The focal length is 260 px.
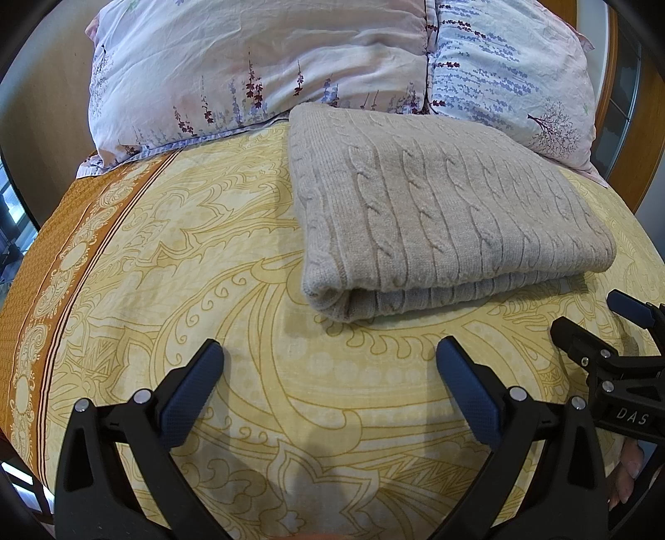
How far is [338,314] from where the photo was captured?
0.109m

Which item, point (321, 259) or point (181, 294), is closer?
point (321, 259)

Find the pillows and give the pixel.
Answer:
[258,62]

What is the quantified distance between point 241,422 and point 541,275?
180 millimetres

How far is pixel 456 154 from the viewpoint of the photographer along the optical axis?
12.6 centimetres

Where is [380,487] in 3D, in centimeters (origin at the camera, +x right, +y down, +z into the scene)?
(1.9, 8.5, 7.2)

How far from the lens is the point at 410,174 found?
11.8cm

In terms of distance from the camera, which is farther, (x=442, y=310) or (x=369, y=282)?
(x=442, y=310)

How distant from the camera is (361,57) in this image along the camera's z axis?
0.230 metres

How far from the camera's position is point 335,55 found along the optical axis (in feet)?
0.746

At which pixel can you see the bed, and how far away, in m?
(208,249), 0.151 m

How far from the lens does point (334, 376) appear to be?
0.332ft

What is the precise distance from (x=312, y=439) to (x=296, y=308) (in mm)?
62

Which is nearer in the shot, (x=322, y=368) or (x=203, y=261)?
(x=322, y=368)

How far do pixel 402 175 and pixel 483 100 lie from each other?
28.5 cm

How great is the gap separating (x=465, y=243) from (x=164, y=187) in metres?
0.267

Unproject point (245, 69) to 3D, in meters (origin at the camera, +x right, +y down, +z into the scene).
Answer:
(-0.101, -0.237, 0.217)

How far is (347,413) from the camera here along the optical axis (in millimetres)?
92

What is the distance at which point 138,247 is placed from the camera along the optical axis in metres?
0.155
